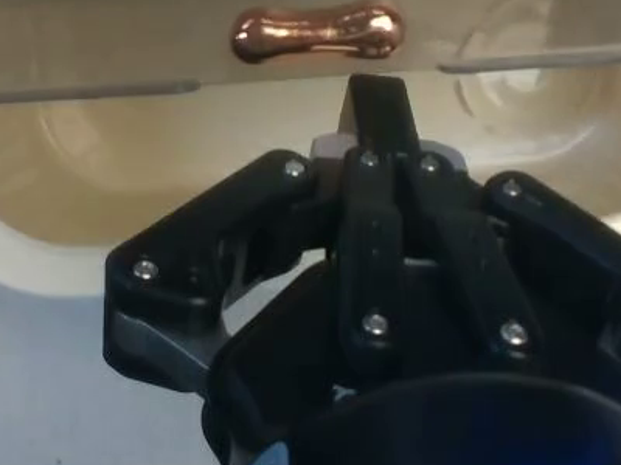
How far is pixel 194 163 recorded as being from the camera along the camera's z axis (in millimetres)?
504

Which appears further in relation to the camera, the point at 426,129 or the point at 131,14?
the point at 426,129

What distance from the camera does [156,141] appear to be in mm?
502

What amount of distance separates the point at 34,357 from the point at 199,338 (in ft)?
1.356

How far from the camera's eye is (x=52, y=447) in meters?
0.552

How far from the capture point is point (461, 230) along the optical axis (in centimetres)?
15.9

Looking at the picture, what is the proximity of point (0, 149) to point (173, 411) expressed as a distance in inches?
7.68

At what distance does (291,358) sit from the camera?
14.1cm

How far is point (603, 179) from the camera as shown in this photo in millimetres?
426

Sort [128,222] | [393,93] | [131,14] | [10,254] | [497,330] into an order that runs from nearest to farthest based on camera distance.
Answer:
[497,330]
[393,93]
[131,14]
[10,254]
[128,222]

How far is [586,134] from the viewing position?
0.473 m

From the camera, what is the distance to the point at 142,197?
49.6 cm

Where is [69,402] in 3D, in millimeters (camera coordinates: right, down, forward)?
(-142, 100, 546)

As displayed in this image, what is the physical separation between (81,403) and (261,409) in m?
0.439

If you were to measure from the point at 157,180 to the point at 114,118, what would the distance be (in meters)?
0.040

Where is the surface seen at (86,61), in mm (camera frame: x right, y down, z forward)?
(-60, -46, 250)
